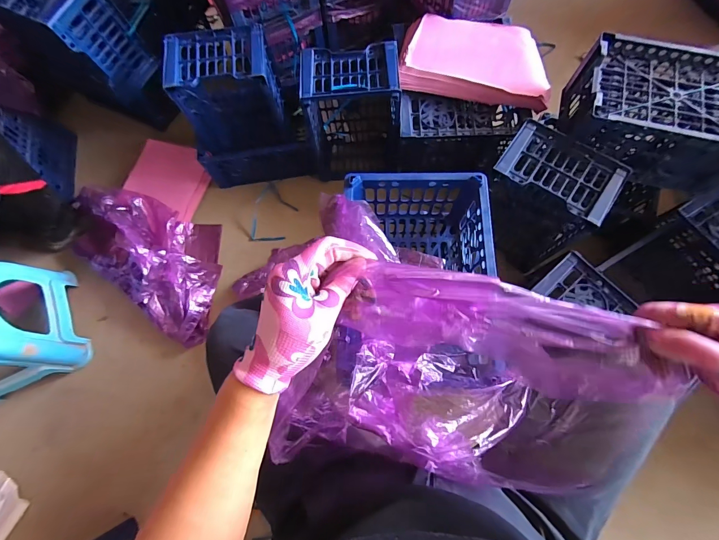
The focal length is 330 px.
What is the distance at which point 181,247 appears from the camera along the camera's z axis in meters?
1.020

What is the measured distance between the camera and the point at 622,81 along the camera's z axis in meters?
0.707

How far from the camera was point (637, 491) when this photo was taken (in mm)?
783

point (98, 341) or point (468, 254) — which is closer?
point (468, 254)

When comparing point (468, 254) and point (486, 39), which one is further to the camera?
point (486, 39)

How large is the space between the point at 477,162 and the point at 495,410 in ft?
2.562

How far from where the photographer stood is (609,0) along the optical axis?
1.408 metres

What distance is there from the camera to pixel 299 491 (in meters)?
0.436

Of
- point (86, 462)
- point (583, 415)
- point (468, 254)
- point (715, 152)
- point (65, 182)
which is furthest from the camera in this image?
point (65, 182)

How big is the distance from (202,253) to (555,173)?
98.2 centimetres

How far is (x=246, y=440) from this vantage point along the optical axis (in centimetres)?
27.6

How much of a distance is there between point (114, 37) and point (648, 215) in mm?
1457

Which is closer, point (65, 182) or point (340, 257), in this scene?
point (340, 257)

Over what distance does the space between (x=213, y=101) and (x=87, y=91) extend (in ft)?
2.350

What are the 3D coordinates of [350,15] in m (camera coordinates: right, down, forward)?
(-0.026, -0.755, 0.986)

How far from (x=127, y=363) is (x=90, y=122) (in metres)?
0.913

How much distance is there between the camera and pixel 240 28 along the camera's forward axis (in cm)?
81.7

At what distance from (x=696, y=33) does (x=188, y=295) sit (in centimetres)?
212.5

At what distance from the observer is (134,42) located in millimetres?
881

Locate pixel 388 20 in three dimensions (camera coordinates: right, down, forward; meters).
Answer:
(0.089, -0.779, 1.037)

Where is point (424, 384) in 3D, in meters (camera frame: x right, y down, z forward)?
(0.088, 0.153, 0.448)

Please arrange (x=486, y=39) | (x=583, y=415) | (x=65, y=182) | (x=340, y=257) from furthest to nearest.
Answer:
(x=65, y=182) → (x=486, y=39) → (x=583, y=415) → (x=340, y=257)

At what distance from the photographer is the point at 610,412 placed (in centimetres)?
36.8
